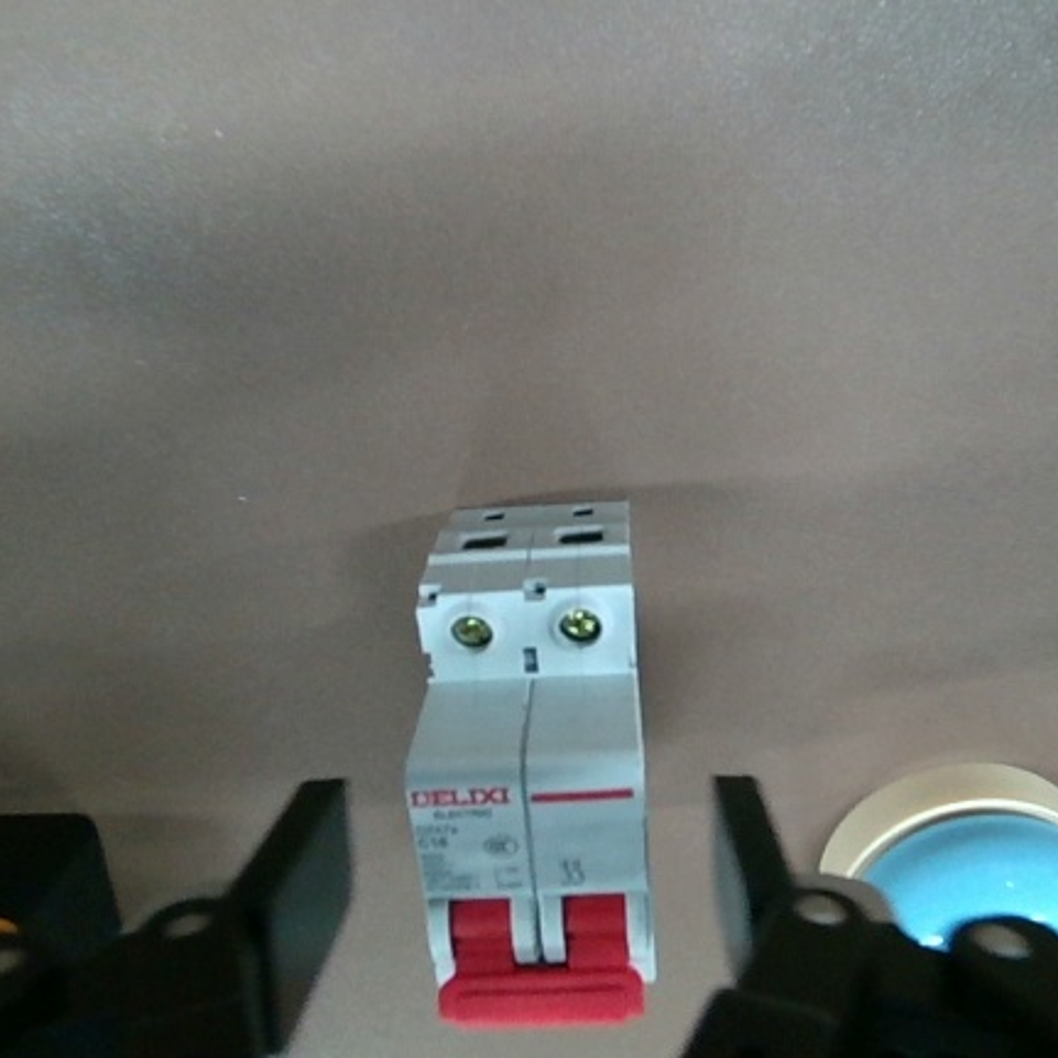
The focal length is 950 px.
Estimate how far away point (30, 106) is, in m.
0.169
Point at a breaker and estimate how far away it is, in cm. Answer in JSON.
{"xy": [527, 777], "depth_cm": 13.9}
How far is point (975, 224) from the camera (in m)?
0.172
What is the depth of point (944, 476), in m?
0.189
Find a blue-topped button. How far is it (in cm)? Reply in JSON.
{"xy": [975, 885], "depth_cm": 19.2}
